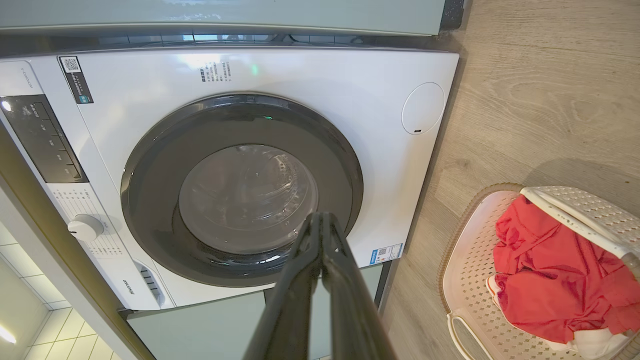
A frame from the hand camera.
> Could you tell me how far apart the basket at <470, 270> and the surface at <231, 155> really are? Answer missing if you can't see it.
50.7 cm
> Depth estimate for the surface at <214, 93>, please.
40.9 cm
